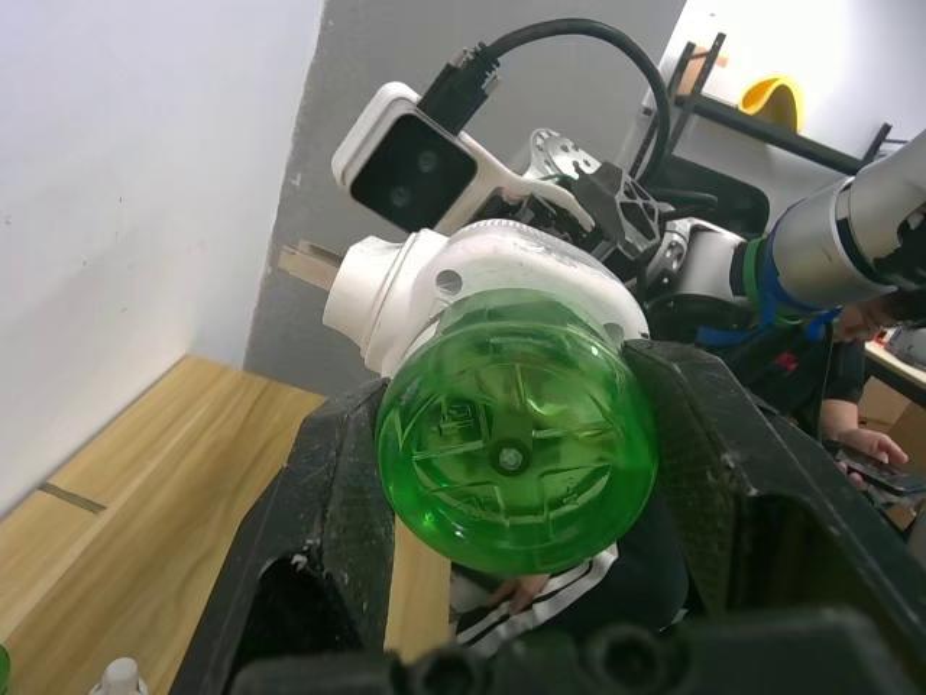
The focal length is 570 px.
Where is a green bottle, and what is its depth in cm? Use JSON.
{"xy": [515, 433], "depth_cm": 8.7}
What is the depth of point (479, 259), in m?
0.120
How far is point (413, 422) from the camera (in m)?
0.087
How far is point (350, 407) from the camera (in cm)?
8.9
